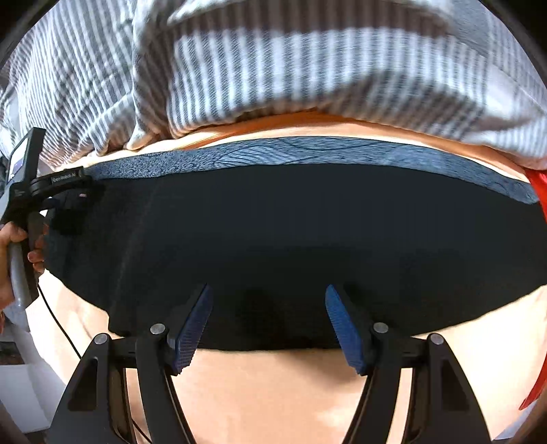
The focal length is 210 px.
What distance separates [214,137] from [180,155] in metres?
0.047

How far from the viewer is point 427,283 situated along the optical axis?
0.392 ft

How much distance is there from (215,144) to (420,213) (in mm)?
209

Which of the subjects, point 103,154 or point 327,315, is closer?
point 327,315

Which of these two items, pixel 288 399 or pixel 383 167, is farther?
pixel 383 167

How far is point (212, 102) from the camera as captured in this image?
0.576ft

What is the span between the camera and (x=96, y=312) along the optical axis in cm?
16.3

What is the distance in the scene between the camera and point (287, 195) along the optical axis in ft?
0.558

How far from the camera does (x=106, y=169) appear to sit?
22.8cm

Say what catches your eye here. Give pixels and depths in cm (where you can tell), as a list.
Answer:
- cream sheet [274, 393]: 11.6 cm
- blue-grey heathered band [308, 150]
- red strip [540, 191]
- grey-and-white striped cover [308, 68]: 12.9 cm

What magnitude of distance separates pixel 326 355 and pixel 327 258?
0.227ft

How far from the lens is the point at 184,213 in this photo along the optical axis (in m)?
0.188

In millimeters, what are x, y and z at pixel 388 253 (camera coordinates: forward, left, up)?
(134, -87, -16)

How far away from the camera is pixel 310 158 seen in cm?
17.6

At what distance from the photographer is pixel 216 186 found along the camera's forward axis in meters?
0.191

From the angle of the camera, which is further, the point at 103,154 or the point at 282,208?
the point at 103,154

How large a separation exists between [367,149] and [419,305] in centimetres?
13.7

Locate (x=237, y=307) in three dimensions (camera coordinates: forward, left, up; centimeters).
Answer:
(14.5, 2.2, -5.5)
